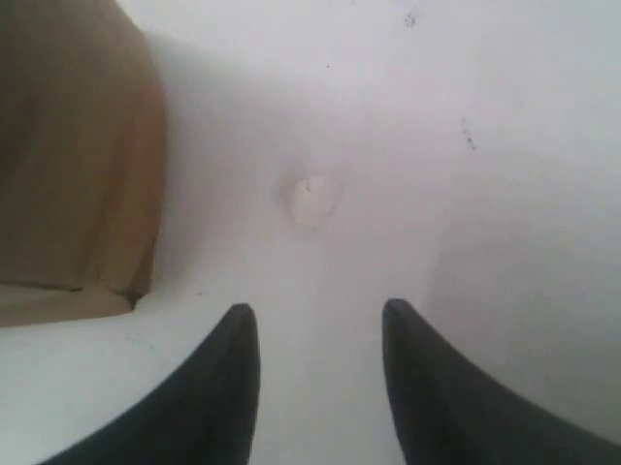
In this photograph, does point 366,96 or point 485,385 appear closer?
point 485,385

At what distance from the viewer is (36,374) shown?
0.215 m

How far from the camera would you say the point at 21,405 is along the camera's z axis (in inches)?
8.36

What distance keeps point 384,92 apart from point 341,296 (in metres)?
0.100

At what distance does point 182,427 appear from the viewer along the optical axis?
6.9cm

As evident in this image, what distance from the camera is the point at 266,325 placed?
8.31 inches

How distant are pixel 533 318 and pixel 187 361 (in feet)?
0.534

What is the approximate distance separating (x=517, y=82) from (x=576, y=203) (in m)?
0.062

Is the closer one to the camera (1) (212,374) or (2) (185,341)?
(1) (212,374)

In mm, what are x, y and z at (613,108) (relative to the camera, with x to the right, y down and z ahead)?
(139, -47, 220)

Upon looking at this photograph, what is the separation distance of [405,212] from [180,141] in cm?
11.3

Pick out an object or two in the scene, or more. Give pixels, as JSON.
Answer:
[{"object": "brown paper bag", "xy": [69, 165]}]

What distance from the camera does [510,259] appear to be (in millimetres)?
209

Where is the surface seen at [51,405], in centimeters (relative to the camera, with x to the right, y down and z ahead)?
(-11.2, 8.5, 21.1)

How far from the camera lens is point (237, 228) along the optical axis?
22.2 centimetres

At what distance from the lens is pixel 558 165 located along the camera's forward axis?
21.6 centimetres

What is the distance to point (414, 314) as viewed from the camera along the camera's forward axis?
0.105 m

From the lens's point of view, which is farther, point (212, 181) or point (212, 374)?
point (212, 181)
